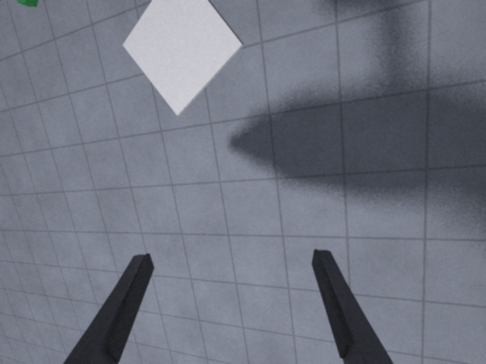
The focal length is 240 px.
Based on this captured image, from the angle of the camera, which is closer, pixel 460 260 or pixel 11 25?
pixel 460 260

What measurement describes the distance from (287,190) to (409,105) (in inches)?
4.15

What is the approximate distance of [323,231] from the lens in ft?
0.674

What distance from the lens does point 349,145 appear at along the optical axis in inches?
7.20

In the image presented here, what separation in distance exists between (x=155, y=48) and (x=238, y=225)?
0.174 m

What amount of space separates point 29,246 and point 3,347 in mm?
286

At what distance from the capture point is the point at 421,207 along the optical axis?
0.581 ft

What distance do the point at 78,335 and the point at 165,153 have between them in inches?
13.46

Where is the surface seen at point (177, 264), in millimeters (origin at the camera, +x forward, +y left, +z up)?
(268, 73, -91)

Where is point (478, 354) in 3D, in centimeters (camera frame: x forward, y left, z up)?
(18.9, -18.4, -13.4)

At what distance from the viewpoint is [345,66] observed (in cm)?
17.1

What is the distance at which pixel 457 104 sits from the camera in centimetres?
15.6

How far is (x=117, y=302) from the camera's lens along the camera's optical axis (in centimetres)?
8.7

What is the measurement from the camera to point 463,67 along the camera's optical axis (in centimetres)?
15.1

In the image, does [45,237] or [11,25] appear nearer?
[11,25]

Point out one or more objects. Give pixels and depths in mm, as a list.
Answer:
- tile [182,47]: 203 mm

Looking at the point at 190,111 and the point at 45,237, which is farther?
the point at 45,237

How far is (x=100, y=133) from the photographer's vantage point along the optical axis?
0.259 m
